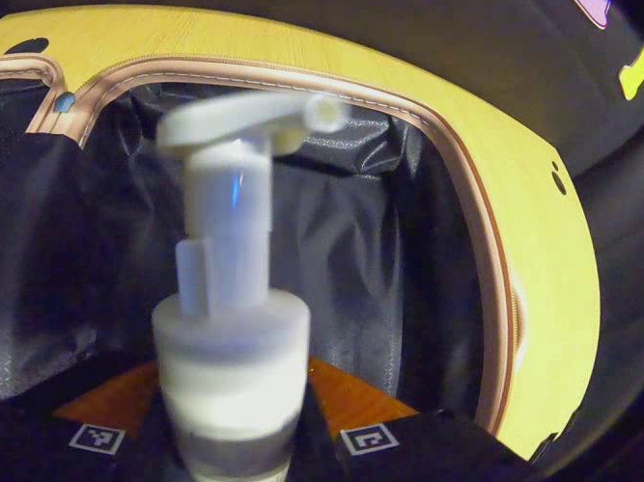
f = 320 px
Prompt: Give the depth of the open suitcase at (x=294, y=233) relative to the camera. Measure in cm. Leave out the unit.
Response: 18.3

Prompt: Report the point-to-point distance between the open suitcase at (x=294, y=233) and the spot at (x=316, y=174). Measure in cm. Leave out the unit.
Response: 5.0

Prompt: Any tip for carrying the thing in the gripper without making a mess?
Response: Keep it upright, don't press the pump

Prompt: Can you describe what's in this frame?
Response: A gripper with orange fingers and square markers holds a white pump bottle in front of an open yellow case with a black lining and a pinkish zipper edge.

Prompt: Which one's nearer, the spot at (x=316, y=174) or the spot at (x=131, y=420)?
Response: spot at (x=131, y=420)

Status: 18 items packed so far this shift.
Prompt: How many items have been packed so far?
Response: 18 items

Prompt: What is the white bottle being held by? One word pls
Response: Gripper

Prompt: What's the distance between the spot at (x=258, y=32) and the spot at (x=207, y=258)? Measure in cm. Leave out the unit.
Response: 33.2

